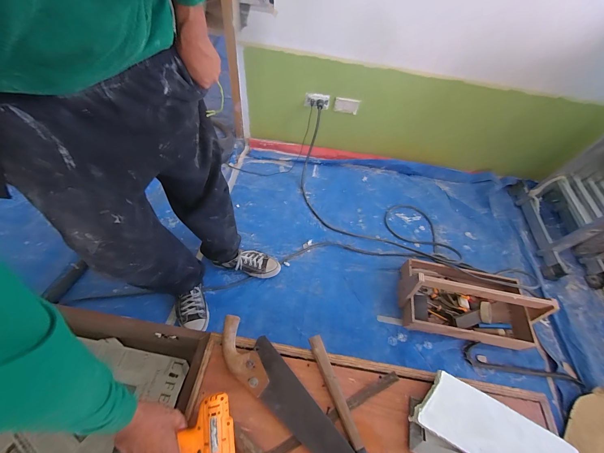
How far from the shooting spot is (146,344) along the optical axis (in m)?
0.86

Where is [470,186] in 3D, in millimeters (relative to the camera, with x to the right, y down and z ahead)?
(939, -220, 1457)

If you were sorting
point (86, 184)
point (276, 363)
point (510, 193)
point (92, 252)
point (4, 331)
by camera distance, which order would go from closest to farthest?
1. point (4, 331)
2. point (86, 184)
3. point (92, 252)
4. point (276, 363)
5. point (510, 193)

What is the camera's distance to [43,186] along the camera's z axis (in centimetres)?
41.8

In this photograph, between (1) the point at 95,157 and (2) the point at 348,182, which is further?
(2) the point at 348,182

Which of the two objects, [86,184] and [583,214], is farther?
[583,214]

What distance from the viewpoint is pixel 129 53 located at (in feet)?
1.26

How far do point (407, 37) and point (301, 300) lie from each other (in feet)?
3.67

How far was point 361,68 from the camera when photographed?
118.6 cm

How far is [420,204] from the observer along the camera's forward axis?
1381mm

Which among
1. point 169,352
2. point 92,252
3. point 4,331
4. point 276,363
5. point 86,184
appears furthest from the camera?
point 169,352

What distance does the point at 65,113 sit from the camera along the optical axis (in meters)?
0.42

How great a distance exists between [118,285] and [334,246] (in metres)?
0.87

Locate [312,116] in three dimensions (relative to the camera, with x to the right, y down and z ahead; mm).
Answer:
(52, -554, 1315)

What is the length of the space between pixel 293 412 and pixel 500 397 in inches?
19.23

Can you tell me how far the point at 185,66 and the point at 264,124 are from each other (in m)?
0.95

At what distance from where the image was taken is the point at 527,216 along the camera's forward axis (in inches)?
52.98

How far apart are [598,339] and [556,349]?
197 mm

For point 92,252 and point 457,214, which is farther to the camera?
point 457,214

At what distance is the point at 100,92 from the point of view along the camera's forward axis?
1.450 feet

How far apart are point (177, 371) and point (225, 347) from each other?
0.37m

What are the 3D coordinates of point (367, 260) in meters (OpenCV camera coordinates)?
(0.293, 0.152, 1.162)

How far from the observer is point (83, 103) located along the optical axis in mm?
435
